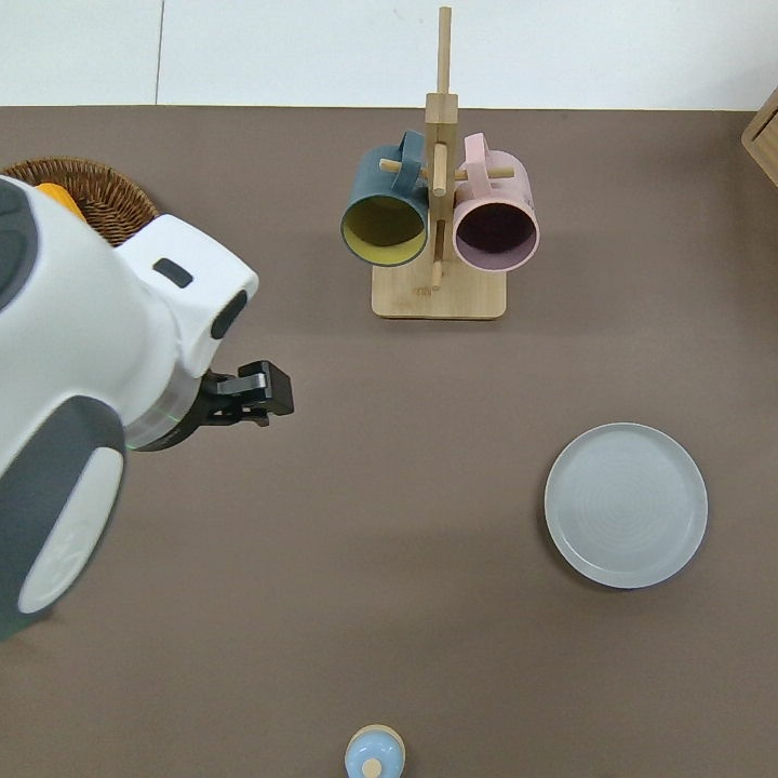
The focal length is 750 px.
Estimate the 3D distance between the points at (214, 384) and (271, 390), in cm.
3.9
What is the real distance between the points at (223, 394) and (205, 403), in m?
0.033
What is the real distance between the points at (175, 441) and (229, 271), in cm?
11.5
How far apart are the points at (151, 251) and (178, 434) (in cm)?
11.0
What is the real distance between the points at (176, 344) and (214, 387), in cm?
9.8
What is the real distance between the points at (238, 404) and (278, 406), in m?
0.028
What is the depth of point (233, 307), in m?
0.408
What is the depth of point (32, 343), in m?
0.256
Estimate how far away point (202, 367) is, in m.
0.403
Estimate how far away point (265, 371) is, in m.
0.489
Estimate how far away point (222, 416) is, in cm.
50.5
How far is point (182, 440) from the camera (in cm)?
45.4
